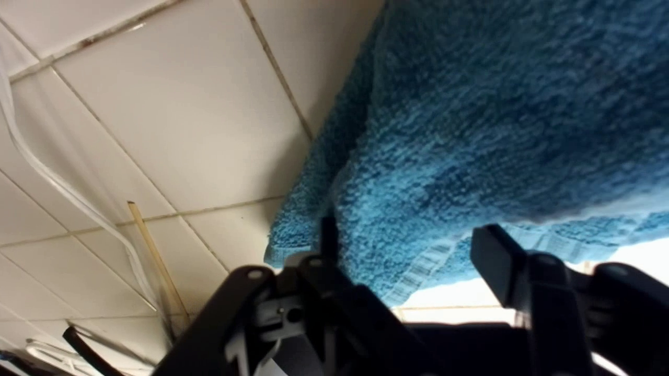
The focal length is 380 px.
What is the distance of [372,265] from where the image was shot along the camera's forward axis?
154 millimetres

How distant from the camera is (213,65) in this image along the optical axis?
0.169 metres

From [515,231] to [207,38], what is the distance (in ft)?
0.514

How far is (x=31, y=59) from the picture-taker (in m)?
0.191

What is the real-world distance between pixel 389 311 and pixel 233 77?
0.415 ft

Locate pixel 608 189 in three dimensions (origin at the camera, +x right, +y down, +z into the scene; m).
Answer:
(0.077, 0.000, 0.108)

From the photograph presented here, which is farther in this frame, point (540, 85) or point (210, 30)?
point (210, 30)

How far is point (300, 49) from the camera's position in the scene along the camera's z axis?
6.10 inches

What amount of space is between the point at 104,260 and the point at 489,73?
1.063ft

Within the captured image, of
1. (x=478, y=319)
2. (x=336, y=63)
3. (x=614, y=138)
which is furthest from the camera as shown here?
(x=478, y=319)

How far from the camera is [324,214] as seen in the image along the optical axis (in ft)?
0.550

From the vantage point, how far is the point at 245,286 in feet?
0.355

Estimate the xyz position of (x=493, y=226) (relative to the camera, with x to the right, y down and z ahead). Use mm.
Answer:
(60, 14, 148)

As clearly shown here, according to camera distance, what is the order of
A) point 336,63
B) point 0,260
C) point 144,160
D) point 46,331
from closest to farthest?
point 336,63, point 144,160, point 0,260, point 46,331

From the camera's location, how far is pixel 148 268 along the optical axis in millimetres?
305

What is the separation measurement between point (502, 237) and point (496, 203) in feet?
0.071

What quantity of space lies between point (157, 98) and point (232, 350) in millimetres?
146

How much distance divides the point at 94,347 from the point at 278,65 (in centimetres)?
47.1

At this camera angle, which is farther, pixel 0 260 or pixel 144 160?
pixel 0 260

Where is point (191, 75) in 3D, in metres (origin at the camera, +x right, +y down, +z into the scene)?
(-0.067, -0.053, 0.176)

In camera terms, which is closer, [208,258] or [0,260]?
[208,258]

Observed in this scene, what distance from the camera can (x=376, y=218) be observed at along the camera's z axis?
0.142 meters

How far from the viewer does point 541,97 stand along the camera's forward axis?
10.6 cm
